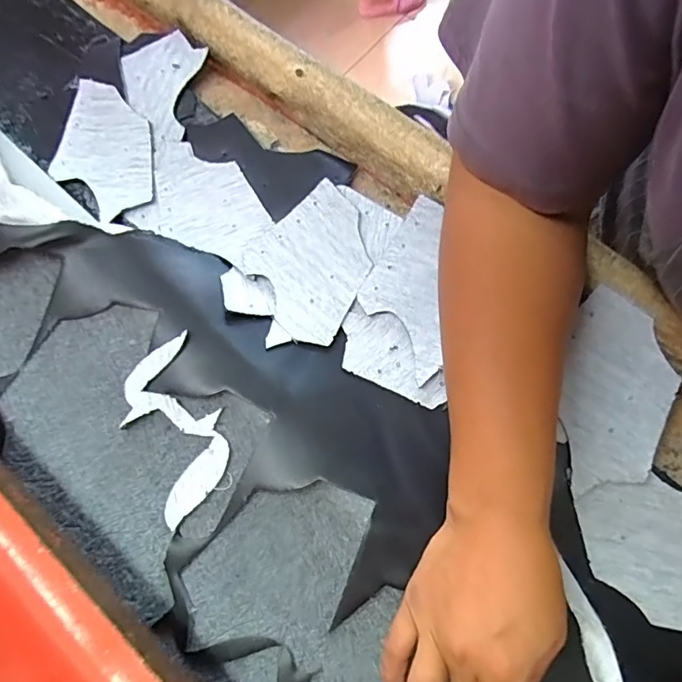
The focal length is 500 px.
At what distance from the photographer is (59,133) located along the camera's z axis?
1.633 feet

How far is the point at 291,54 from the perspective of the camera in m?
0.437

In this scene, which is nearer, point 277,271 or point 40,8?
point 277,271

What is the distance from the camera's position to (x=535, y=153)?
250 millimetres

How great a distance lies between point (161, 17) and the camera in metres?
0.497

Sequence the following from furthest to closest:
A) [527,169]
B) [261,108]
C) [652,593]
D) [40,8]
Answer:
[40,8] → [261,108] → [652,593] → [527,169]

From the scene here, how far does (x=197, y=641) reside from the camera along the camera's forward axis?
1.045ft

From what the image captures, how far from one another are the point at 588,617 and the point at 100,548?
12.96 inches

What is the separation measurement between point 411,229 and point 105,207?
28.0 cm

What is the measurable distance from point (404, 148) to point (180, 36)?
0.802 ft

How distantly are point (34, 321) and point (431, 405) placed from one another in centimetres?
32.3

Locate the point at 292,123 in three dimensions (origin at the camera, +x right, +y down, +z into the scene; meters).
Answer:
(-0.042, -0.192, 0.457)

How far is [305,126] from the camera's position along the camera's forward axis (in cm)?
45.2

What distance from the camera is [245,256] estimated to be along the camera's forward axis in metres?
0.424

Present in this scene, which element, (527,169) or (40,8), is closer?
(527,169)

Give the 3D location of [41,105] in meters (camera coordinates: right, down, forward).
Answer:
(-0.300, -0.234, 0.527)

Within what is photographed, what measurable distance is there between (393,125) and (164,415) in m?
0.286

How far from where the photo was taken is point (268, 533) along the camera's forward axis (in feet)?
1.112

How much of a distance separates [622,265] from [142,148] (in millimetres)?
420

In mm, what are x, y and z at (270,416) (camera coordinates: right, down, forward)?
(-51, 56, 361)

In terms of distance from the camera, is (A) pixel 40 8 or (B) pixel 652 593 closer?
(B) pixel 652 593

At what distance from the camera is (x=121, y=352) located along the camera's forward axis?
39.5cm

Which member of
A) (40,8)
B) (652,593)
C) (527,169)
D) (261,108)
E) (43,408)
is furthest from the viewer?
(40,8)
